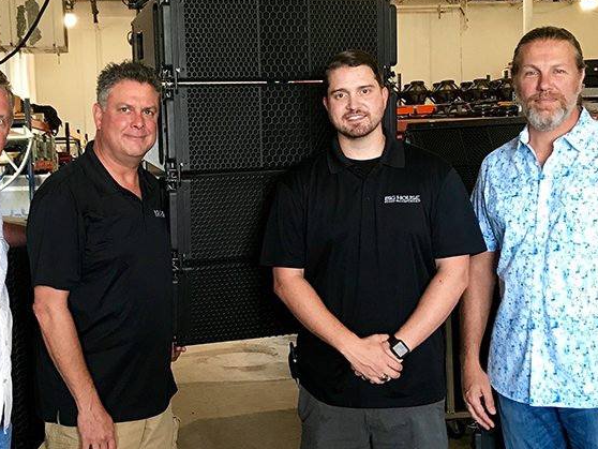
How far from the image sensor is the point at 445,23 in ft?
58.8

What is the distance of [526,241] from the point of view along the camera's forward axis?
195cm

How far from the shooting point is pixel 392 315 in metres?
1.95

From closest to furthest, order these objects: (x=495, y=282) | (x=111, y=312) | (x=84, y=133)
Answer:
(x=111, y=312)
(x=495, y=282)
(x=84, y=133)

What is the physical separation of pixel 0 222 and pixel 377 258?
0.98m

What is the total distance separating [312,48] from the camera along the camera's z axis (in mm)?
2038

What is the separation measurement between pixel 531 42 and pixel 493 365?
0.89 meters

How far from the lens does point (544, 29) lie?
1.97 m

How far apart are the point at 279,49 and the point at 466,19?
674 inches

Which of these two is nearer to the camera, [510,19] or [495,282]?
[495,282]

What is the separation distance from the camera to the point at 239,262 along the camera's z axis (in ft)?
6.81

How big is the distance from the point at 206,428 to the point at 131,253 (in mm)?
2583

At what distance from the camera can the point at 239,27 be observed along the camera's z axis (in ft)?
6.40

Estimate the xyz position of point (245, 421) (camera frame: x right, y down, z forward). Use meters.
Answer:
(-0.32, 1.16, 4.27)

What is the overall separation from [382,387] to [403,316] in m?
0.20

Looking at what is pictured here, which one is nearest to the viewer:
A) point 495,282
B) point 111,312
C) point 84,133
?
point 111,312

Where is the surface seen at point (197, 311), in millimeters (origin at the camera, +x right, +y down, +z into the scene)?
(-290, 248, 2047)

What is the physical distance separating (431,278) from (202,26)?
0.93 meters

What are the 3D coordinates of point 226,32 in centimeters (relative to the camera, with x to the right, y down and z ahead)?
(-20, -53, 194)

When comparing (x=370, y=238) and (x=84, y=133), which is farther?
(x=84, y=133)

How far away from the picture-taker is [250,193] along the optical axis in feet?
6.73

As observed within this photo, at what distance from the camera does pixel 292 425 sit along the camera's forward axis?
165 inches
